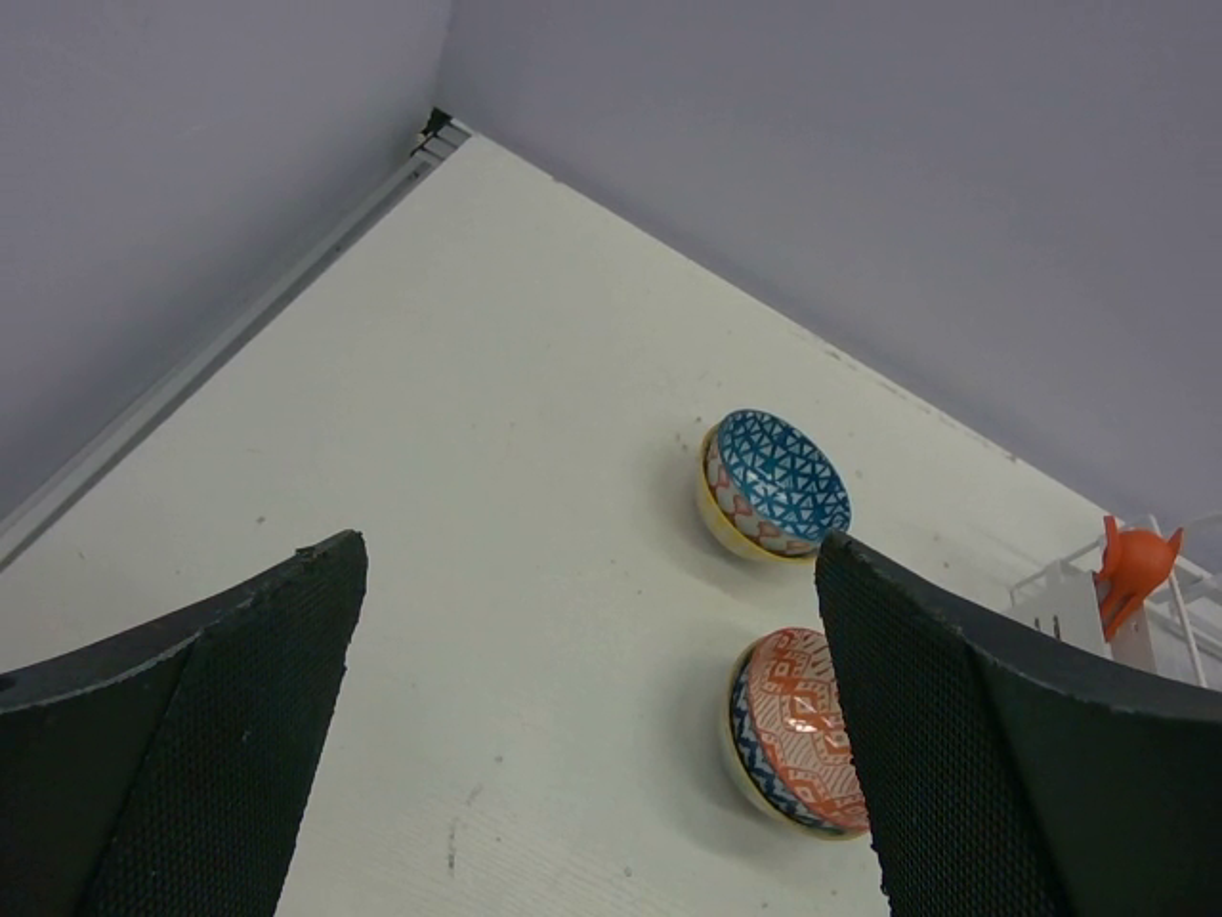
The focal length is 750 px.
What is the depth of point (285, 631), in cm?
11.8
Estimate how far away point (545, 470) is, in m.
0.531
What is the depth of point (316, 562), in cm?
13.1
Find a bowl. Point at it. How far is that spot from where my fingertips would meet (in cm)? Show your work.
Where the fingertips would meet: pixel (581, 587), depth ≈ 14.8 cm
Bowl: pixel (778, 686), depth ≈ 47.4 cm
Forward = object depth - fingertip depth = 47.4 - 14.8 = 32.6 cm
Right of the fingertips ≈ 10.7 cm
Down from the fingertips ≈ 11.7 cm
Distance = √(forward² + right² + down²) = √(32.6² + 10.7² + 11.7²) = 36.3 cm
